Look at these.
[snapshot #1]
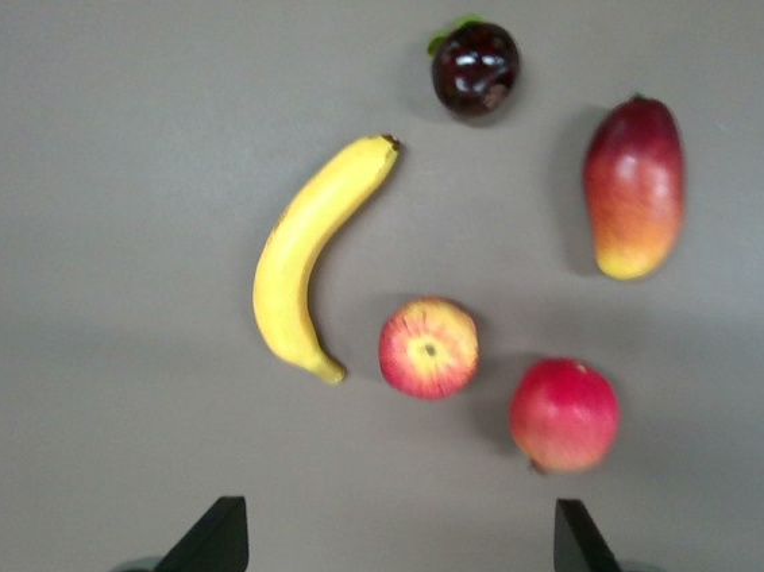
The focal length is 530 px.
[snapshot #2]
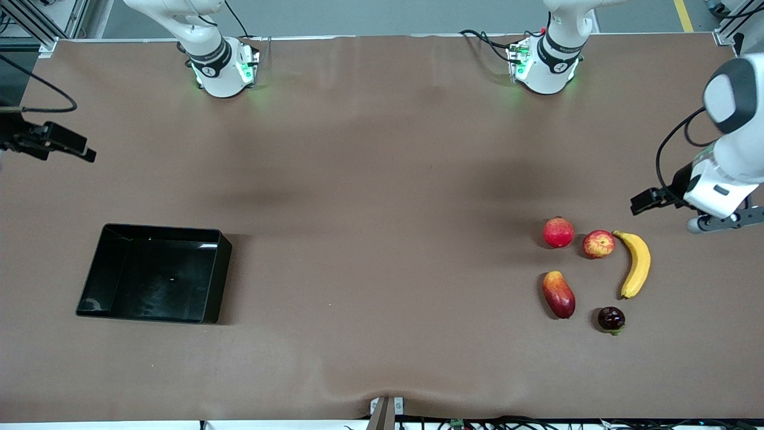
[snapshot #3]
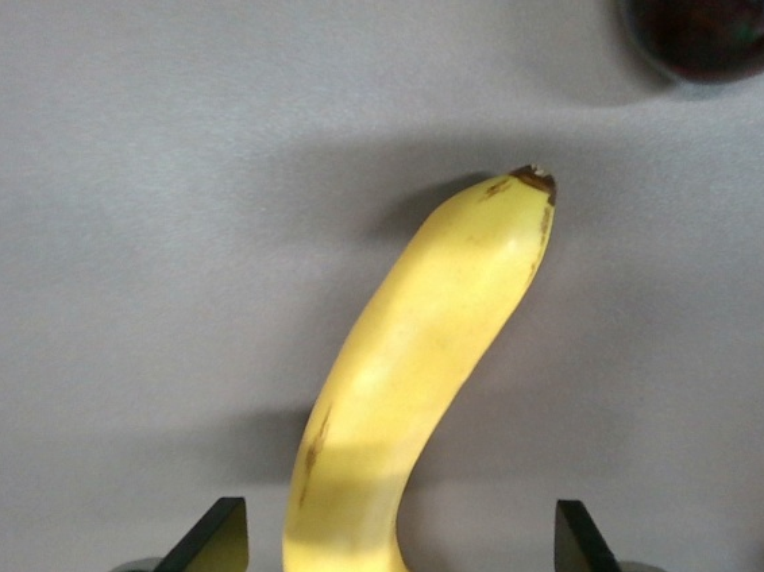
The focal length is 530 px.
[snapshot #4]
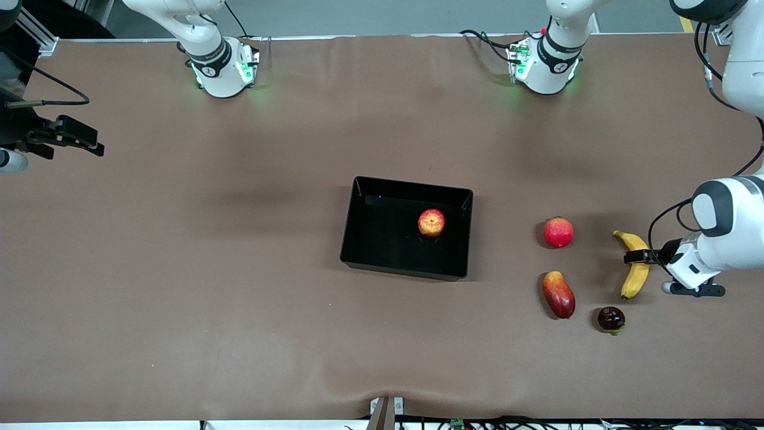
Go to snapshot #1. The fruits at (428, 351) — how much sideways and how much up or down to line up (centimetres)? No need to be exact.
right: 1, up: 3

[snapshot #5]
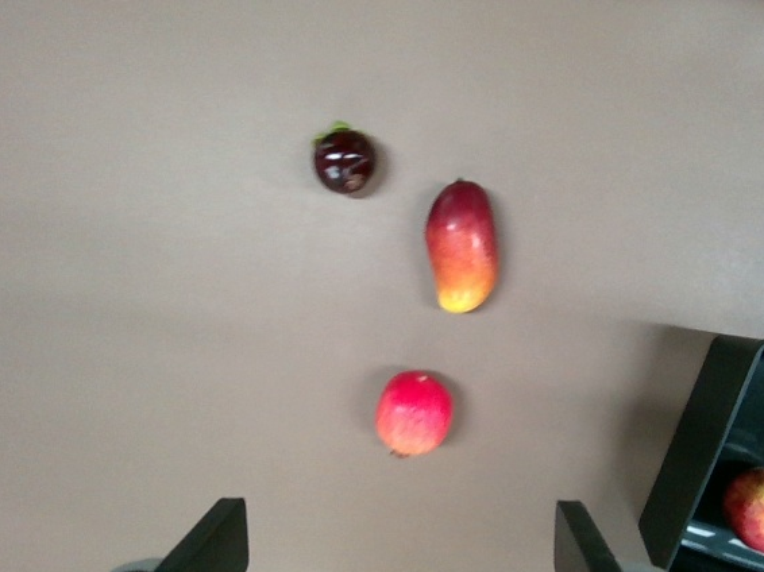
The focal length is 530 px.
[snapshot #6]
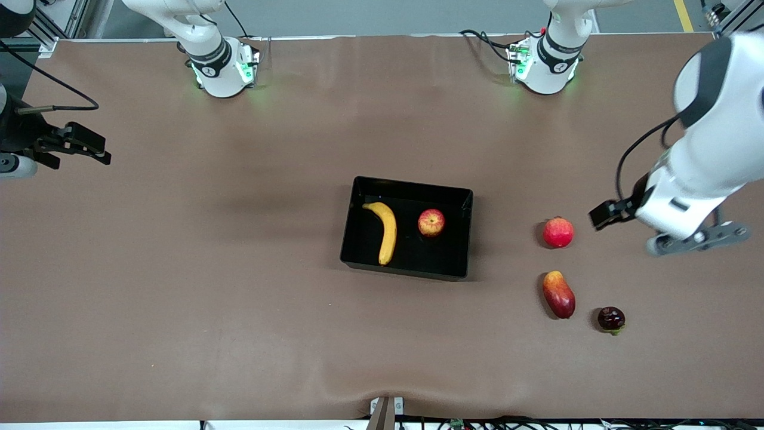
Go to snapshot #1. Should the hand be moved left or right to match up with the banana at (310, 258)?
left

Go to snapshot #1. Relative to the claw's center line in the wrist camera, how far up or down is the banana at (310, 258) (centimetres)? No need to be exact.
up: 9

